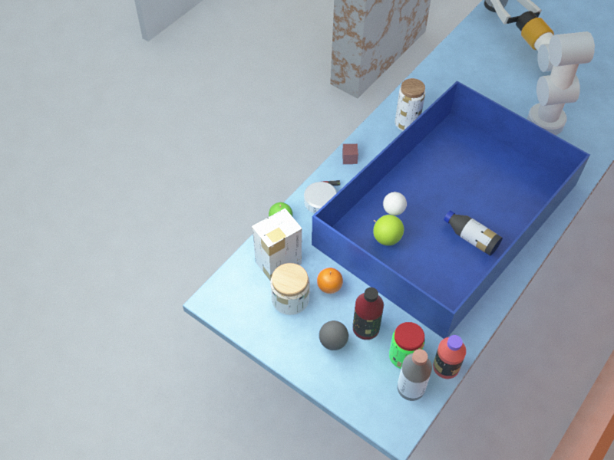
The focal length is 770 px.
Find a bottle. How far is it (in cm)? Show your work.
Pixel: (473, 232)
Opposite edges: (446, 214), (497, 247)
Size in pixels = sqrt((497 - 446)^2 + (247 - 214)^2) = 61 px
Actual size: about 14.9 cm
Distance = focal length * actual size / size in pixels = 770 * 14.9 / 61 = 188.1 cm
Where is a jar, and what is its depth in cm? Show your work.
Pixel: (290, 289)
Opposite edges: (290, 263), (290, 314)
Size in pixels = 314 - 263 = 51 px
Actual size: about 11.9 cm
Distance = focal length * actual size / size in pixels = 770 * 11.9 / 51 = 179.7 cm
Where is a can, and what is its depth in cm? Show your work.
Pixel: (318, 195)
Opposite edges: (305, 205), (328, 183)
Size in pixels = sqrt((328 - 305)^2 + (205 - 183)^2) = 32 px
Actual size: about 8.5 cm
Distance = focal length * actual size / size in pixels = 770 * 8.5 / 32 = 204.5 cm
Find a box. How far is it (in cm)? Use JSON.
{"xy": [277, 242], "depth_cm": 171.9}
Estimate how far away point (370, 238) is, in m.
1.90
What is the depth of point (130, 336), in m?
2.48
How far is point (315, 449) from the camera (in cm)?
226.9
